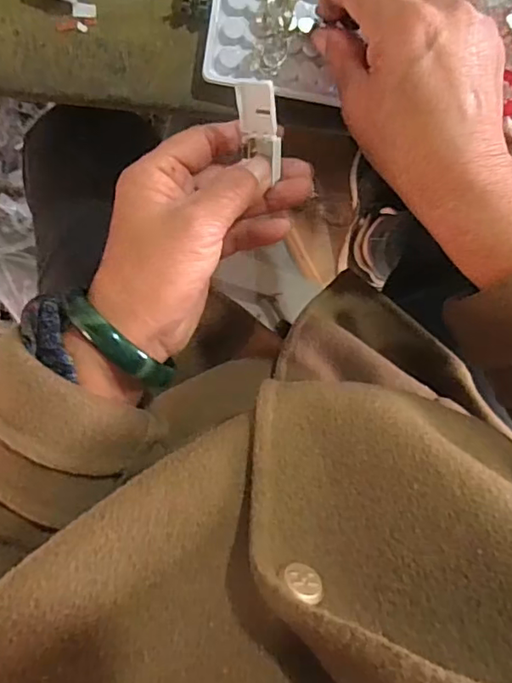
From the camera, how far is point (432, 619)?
0.184m

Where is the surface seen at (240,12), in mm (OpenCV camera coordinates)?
(-9, -185, 296)

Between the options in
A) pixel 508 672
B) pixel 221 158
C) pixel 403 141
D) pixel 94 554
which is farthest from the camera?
pixel 221 158

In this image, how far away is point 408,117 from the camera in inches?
9.80

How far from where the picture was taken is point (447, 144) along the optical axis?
246 millimetres

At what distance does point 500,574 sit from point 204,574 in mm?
100

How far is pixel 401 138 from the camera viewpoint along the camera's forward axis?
0.837 feet

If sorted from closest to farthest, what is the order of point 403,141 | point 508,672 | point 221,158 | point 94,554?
point 508,672 < point 94,554 < point 403,141 < point 221,158

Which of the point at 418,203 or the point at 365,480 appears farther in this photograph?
the point at 418,203

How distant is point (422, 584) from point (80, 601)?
0.113 m

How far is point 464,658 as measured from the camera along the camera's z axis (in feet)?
0.579

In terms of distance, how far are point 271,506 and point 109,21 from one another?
0.890 feet

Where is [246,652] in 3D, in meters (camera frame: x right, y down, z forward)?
(-0.003, 0.096, 0.179)

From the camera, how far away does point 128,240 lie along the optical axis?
25.8cm

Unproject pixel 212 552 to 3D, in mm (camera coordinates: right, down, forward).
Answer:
(-16, 78, 212)

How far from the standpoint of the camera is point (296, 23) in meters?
0.295

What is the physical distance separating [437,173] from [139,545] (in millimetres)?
203

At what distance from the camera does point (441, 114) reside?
242 mm

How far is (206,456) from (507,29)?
0.291 m

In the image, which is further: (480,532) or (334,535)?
(334,535)

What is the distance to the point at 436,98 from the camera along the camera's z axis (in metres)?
0.240

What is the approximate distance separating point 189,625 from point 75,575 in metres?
0.042

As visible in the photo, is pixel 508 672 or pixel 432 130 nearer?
pixel 508 672
